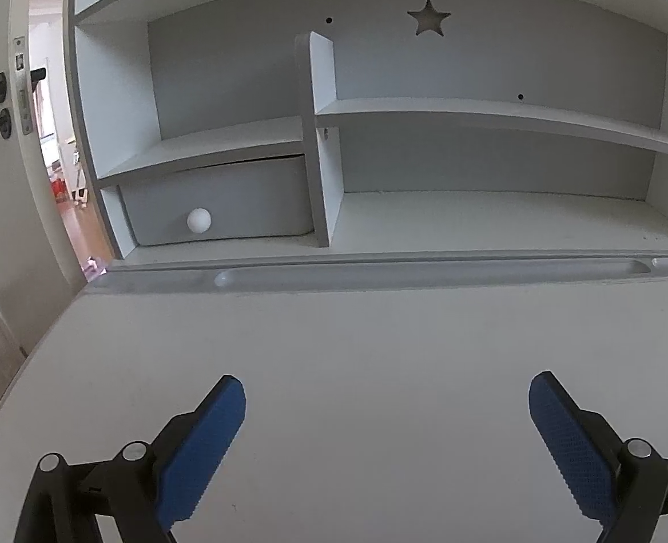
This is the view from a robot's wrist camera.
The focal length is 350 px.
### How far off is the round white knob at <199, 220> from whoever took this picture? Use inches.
13.3 inches.

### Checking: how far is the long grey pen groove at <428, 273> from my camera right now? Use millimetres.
288 millimetres.

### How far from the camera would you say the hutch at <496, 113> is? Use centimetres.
25.2 centimetres.

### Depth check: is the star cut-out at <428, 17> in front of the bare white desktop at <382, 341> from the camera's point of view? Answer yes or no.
No.

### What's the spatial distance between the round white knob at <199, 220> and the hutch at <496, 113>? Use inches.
11.6 inches.

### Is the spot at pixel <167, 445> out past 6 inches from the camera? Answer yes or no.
No.

